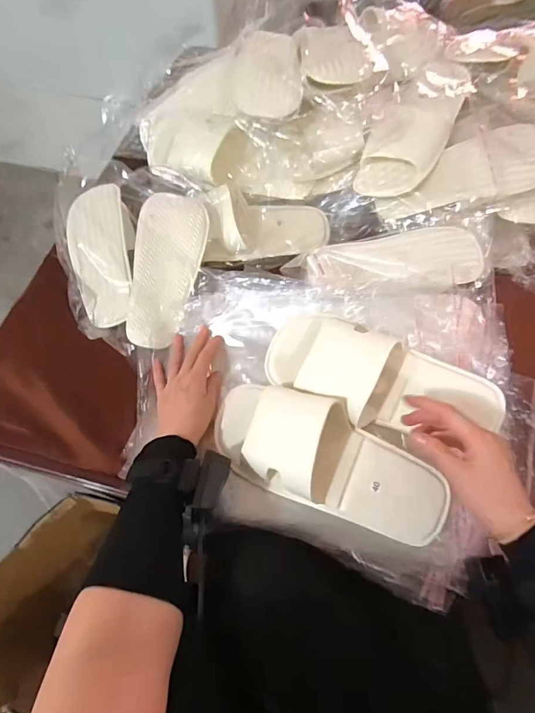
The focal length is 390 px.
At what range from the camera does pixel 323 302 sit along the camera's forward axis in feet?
1.683

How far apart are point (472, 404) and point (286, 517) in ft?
0.829

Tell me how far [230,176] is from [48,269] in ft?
1.031

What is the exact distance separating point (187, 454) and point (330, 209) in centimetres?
46.0

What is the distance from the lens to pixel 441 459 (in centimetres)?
37.3

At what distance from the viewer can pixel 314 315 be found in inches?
19.34

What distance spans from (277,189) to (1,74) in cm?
193.5

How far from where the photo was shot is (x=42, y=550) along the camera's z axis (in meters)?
0.802

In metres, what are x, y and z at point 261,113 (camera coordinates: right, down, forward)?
(-0.008, -0.338, 0.563)

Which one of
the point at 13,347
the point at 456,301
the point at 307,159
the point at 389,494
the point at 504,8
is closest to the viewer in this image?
the point at 389,494

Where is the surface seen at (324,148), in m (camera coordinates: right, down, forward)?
(0.084, -0.308, 0.596)

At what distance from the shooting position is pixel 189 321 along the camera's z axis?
21.51 inches

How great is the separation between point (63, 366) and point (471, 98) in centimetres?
68.6

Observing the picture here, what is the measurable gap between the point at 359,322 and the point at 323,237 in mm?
197

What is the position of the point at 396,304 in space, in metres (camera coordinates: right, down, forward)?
(0.161, -0.064, 0.493)

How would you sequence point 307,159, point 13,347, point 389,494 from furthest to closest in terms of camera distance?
point 307,159 > point 13,347 > point 389,494

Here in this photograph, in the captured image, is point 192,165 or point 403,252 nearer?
point 403,252

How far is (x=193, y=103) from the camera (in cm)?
66.5

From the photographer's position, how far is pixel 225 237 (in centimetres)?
59.9

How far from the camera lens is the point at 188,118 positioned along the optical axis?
25.86 inches

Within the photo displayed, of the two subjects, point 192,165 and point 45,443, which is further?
point 192,165

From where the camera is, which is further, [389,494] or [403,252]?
[403,252]

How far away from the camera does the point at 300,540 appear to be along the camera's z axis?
0.429 m
